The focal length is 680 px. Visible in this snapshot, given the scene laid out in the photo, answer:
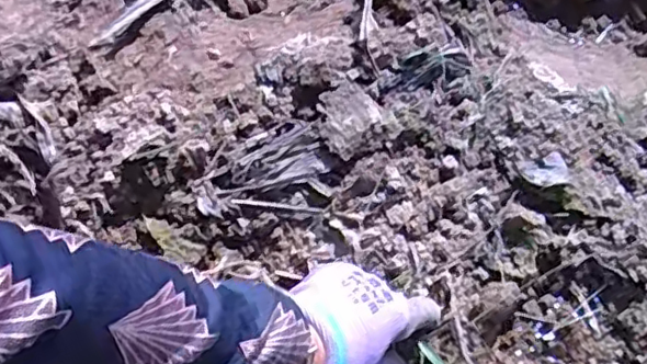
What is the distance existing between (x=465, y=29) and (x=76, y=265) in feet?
1.535

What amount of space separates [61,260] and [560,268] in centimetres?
41.1

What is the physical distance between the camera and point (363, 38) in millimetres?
582

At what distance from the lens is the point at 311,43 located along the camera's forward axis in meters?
0.591

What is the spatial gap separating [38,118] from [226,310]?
27.9 cm

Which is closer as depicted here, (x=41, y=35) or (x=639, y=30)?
(x=41, y=35)

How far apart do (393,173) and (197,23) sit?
0.778 feet

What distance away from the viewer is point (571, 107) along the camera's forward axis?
1.925 feet

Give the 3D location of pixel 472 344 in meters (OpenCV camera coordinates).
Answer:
(0.113, 0.124, 0.515)

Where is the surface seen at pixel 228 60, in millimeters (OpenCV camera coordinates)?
(-85, -109, 608)

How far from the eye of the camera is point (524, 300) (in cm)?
56.0

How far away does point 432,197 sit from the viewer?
1.809ft

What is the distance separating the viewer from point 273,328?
38.1 cm

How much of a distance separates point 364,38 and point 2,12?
1.084 feet

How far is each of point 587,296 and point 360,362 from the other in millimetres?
219

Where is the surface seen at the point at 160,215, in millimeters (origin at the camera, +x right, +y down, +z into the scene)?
(-132, 27, 550)

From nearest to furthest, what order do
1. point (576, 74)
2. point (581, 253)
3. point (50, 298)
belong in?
point (50, 298) < point (581, 253) < point (576, 74)

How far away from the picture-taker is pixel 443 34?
0.604 meters

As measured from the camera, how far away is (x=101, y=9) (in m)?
0.621

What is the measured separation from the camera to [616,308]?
0.542m

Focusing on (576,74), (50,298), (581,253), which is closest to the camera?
(50,298)

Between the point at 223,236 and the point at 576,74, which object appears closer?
the point at 223,236
